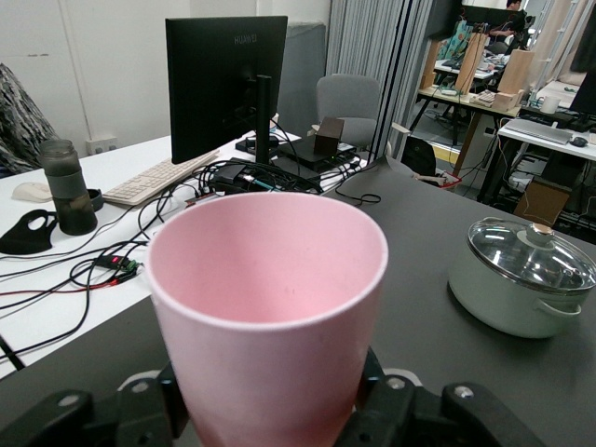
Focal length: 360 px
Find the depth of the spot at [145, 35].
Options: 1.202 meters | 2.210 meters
2.210 meters
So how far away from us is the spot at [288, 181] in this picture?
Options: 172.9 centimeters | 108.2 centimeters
108.2 centimeters
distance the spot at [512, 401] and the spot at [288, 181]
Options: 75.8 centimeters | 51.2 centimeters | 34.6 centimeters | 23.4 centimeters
75.8 centimeters
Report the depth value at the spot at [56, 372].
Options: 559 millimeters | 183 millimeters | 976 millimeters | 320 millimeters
559 millimeters
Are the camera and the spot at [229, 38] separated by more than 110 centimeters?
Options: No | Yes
No
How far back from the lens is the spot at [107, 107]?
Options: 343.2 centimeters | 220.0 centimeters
220.0 centimeters
